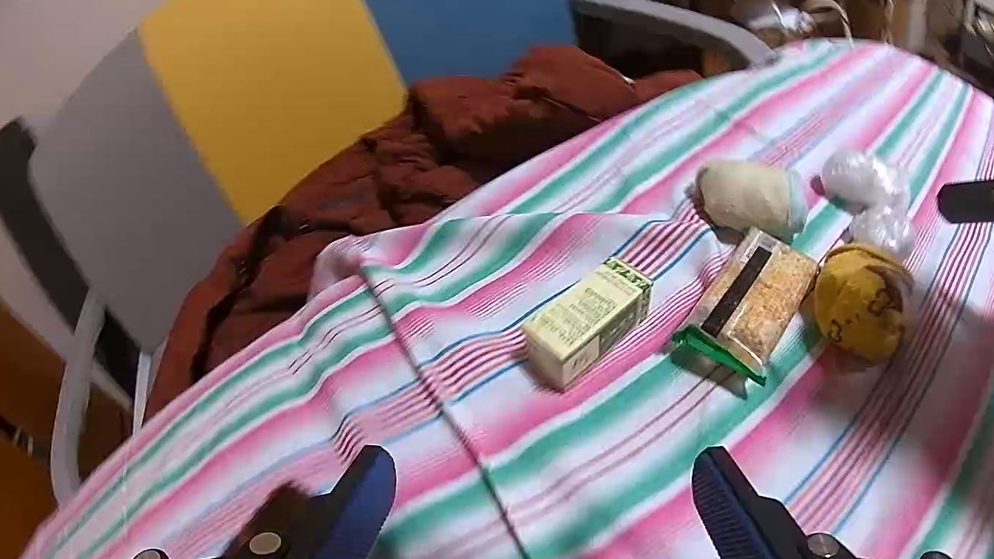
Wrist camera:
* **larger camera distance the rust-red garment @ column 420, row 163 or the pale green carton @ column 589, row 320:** rust-red garment
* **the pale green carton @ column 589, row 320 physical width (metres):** 0.041
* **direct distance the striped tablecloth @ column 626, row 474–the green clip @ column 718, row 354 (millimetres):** 78
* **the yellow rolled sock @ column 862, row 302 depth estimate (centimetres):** 19.1
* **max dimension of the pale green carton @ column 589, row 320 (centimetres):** 8.0
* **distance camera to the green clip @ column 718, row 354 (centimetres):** 22.5
